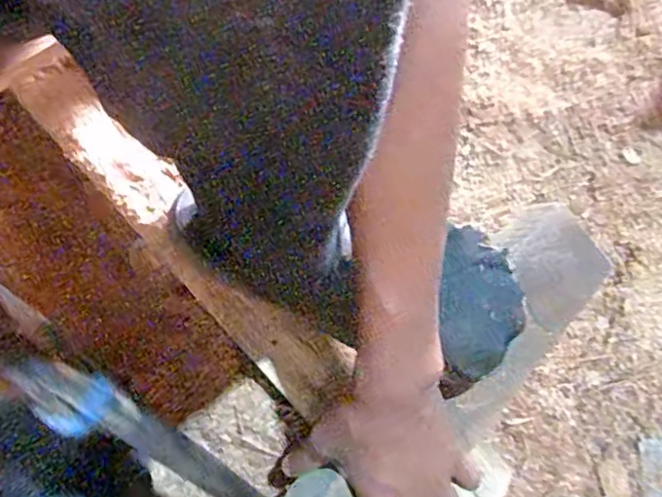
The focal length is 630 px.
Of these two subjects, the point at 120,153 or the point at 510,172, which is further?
the point at 510,172

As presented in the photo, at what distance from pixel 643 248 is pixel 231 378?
361 mm

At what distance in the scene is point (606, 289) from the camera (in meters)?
0.534

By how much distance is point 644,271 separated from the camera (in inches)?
21.28

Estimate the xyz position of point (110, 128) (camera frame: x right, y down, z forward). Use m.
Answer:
(-0.180, -0.098, 0.498)

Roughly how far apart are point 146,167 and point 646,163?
16.92 inches

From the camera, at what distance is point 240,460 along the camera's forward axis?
19.06 inches

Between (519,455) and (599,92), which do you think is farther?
(599,92)

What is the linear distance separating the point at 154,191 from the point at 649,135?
0.428 m

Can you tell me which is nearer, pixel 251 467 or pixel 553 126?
pixel 251 467

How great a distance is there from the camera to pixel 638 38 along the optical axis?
57.2 cm

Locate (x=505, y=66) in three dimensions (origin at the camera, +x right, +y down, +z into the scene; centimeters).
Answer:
(15.7, -16.5, 58.1)

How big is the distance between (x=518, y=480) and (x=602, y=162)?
281 mm

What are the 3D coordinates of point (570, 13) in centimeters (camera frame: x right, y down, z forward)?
(21.8, -21.5, 59.0)

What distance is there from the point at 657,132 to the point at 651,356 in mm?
197

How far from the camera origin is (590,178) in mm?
570

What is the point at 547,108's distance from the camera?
57.0cm

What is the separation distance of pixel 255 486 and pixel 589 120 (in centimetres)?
41.8

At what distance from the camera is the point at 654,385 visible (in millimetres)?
512

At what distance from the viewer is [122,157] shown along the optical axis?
49.5 cm

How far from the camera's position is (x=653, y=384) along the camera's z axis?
0.511 meters
